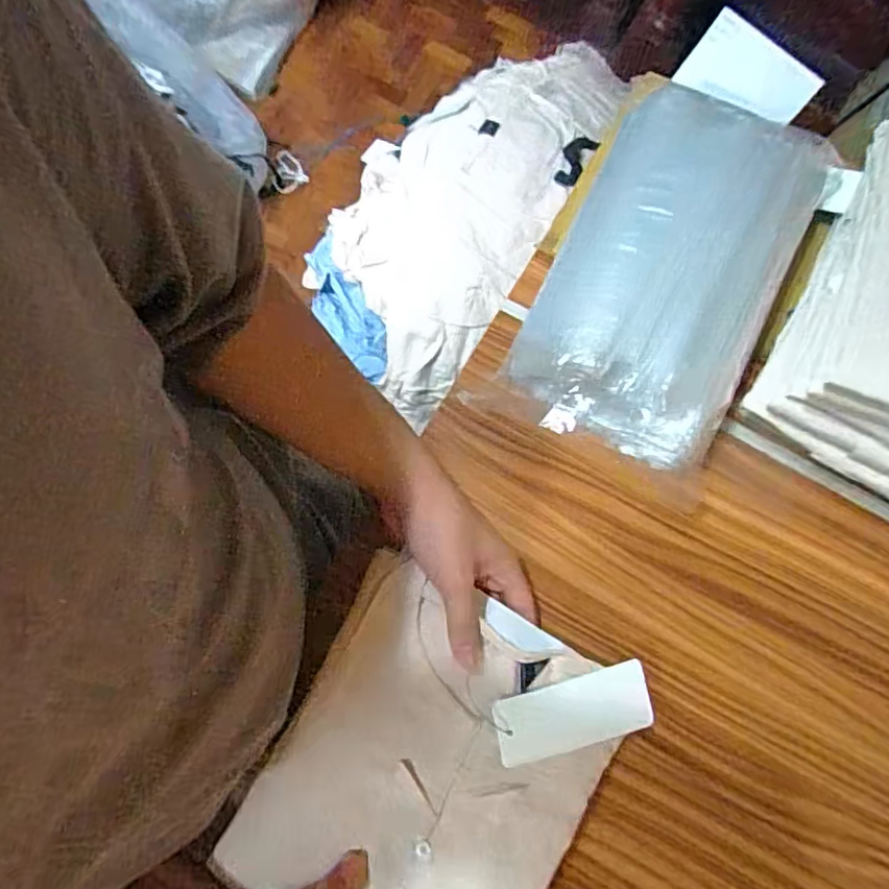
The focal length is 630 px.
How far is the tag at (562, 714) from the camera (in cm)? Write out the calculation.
Endpoints: (496, 735), (648, 690)
Actual size ≈ 11.4 cm
Apparent size = √((648 - 496)² + (735 - 690)²) = 159 px
Depth = focal length · actual size / apparent size = 630 · 11.4 / 159 = 45.2 cm
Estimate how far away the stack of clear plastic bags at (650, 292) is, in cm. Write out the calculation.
Endpoints: (744, 111), (577, 452)
Actual size ≈ 31.0 cm
Apparent size = √((744 - 577)² + (452 - 111)²) = 380 px
Depth = focal length · actual size / apparent size = 630 · 31.0 / 380 = 51.4 cm
